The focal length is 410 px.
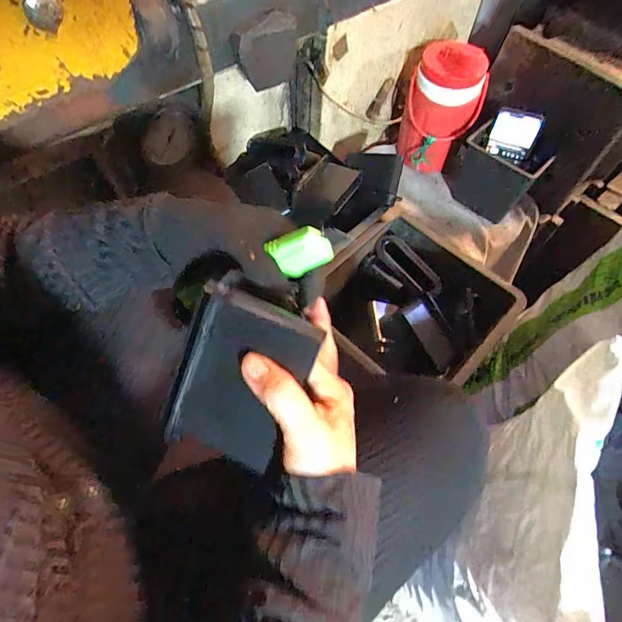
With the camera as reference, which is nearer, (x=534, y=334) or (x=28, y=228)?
(x=28, y=228)

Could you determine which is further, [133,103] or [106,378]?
[133,103]

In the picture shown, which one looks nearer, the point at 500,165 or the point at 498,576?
the point at 498,576

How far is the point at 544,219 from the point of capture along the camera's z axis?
2.592 feet

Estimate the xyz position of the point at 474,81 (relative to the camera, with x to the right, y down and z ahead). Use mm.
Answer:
(266, -374, 671)

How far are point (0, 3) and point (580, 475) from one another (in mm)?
592

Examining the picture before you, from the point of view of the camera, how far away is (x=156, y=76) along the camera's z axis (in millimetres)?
452

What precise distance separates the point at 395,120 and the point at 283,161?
0.959 feet

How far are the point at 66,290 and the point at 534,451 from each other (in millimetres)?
427

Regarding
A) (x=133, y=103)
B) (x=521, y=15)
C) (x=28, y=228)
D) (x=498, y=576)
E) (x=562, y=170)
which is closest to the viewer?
(x=28, y=228)

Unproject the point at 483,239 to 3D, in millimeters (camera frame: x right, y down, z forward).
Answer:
(308, -127, 739)

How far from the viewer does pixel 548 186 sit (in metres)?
0.76

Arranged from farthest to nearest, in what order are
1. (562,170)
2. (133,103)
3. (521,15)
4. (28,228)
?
(521,15) → (562,170) → (133,103) → (28,228)

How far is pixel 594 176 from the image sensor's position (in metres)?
0.89

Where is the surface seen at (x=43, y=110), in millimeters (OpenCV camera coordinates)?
(-251, -188, 388)

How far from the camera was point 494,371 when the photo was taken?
849 millimetres

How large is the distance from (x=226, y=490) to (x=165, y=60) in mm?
432

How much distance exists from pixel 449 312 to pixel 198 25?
481 millimetres

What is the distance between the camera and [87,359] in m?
0.39

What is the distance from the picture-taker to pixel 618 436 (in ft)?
1.46

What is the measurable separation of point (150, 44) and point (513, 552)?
0.60m

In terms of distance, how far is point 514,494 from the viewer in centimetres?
40.4

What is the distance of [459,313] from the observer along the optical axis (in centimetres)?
60.0
